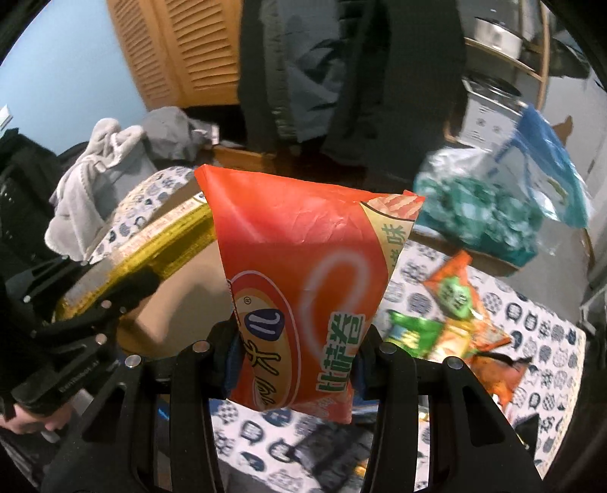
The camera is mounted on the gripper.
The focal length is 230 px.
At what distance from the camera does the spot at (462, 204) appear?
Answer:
about 32.8 cm
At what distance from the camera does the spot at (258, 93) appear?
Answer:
about 49.8 cm
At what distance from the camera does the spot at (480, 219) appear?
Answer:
about 31.3 cm
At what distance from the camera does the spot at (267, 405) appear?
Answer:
about 9.7 cm
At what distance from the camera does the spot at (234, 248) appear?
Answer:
about 7.9 cm
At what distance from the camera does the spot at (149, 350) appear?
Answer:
about 30.1 cm
